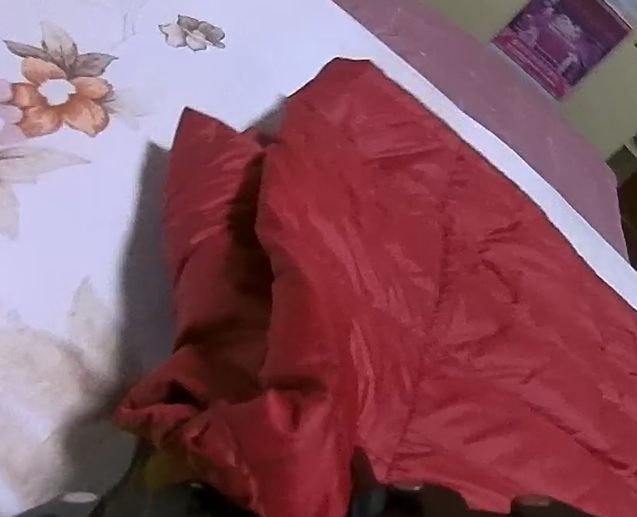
Find the distance between point <47, 407> and the camera. Give it in cm. Answer in JSON.
Answer: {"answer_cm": 15.2}
Point <130, 472> is how far from the camera? Give it in cm. Answer in JSON.
Answer: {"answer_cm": 15.3}
What's the camera depth reading for point <76, 265>? Give it in cm. Answer in JSON.
Answer: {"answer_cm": 18.9}
I'm wondering how far point <132, 242> is from point <76, 265>. Give it in cm. Answer in JSON.
Answer: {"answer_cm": 2.6}
Need to know the nearer one: point <372, 112> or point <132, 242>. Answer in JSON.
Answer: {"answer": "point <132, 242>"}
